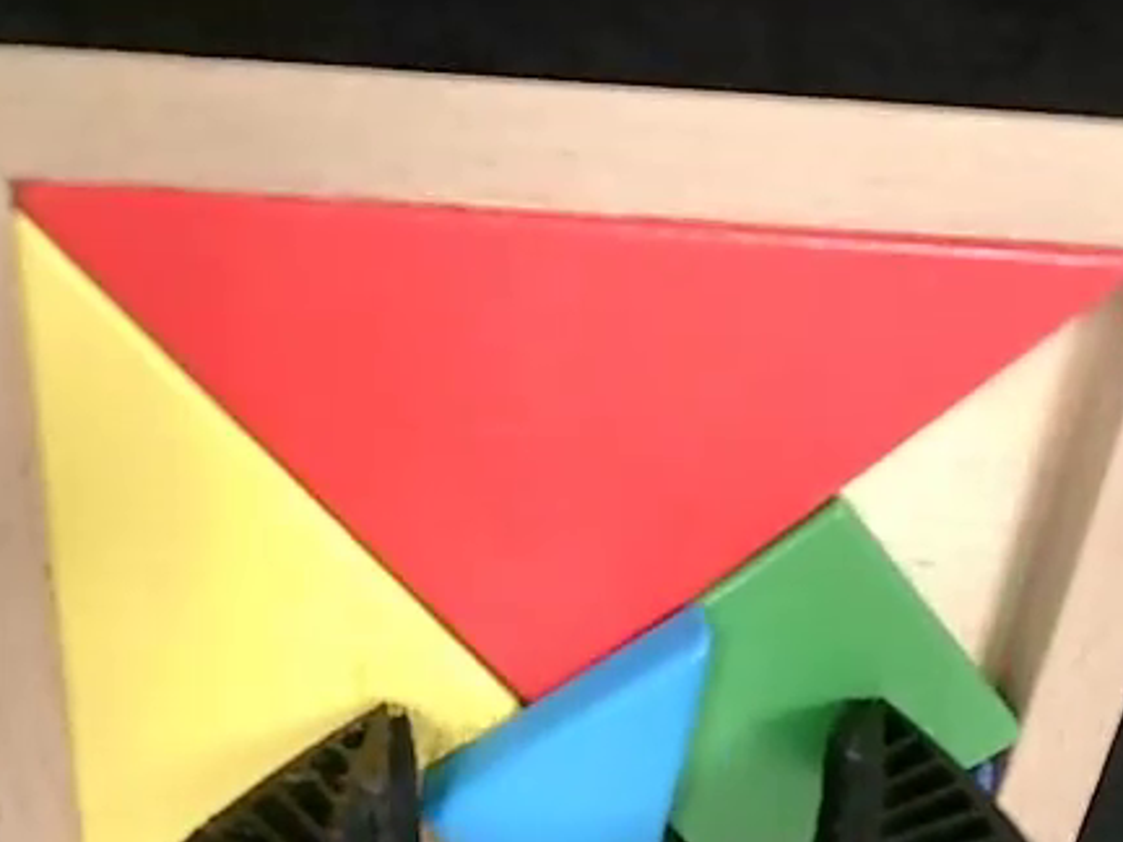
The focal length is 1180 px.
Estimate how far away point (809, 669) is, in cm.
12.1
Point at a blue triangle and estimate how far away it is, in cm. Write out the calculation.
Location: (570, 801)
Endpoints: (456, 755), (670, 812)
Size in the image = √((670 - 456)² + (812 - 755)²) = 221 px
True size ≈ 2.3 cm
Depth = focal length × true size / size in the image = 1180 × 2.3 / 221 = 12.3 cm
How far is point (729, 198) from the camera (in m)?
0.100
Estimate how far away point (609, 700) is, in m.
0.115
